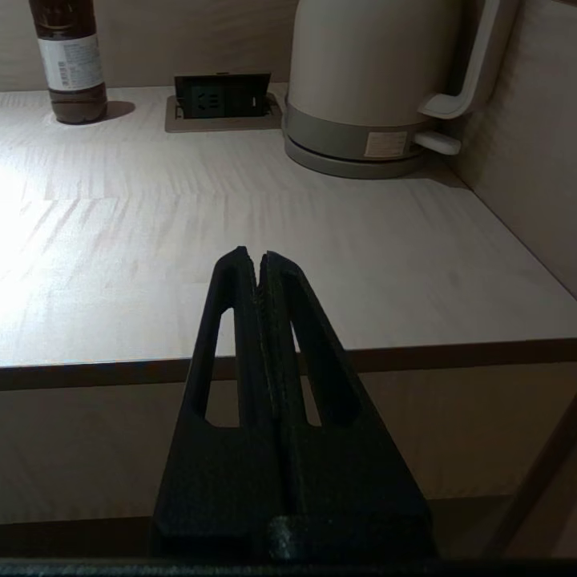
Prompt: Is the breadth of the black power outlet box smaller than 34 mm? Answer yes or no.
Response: No

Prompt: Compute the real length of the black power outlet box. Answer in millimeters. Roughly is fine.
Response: 106

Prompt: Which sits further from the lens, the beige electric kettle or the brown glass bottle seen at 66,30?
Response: brown glass bottle

